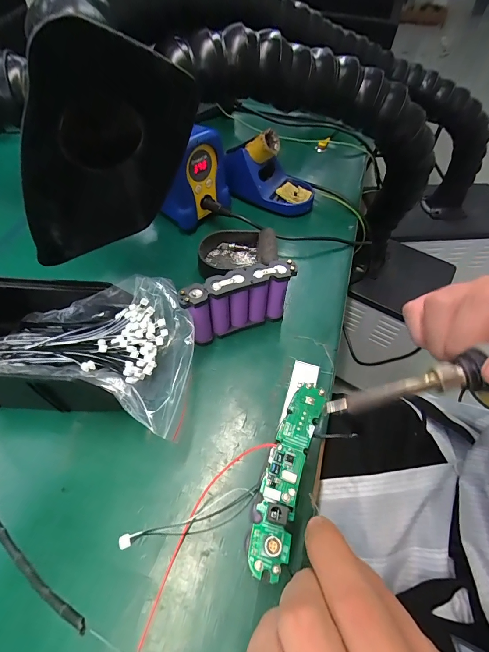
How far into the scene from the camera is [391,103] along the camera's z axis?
0.47 meters

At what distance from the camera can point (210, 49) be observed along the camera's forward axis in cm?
38.4

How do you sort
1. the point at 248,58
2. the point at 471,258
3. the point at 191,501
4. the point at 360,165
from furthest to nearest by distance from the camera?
1. the point at 471,258
2. the point at 360,165
3. the point at 248,58
4. the point at 191,501

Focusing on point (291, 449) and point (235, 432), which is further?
point (235, 432)

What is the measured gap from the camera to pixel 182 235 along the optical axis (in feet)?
1.55

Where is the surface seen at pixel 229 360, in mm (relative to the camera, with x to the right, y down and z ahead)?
(-16, 37, 348)

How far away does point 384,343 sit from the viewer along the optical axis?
876mm

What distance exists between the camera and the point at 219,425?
30.3 cm

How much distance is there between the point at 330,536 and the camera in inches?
5.54

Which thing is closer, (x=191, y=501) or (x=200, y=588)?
(x=200, y=588)

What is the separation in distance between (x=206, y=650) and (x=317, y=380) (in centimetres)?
22.4

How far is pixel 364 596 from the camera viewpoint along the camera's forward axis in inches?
4.58

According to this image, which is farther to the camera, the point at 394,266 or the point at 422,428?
the point at 394,266

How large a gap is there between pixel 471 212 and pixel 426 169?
620 millimetres

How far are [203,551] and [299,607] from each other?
0.522 feet

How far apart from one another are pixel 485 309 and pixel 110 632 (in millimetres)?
307

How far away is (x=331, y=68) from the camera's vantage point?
45.0 centimetres

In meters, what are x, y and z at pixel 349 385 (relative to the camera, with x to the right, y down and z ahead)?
(0.381, 0.217, 1.172)

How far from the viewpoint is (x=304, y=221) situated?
50.1cm

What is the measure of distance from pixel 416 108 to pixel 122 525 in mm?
650

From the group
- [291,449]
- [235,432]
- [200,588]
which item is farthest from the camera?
[235,432]

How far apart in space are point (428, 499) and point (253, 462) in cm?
22.7

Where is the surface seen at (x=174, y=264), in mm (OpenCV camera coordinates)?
(-100, -88, 462)
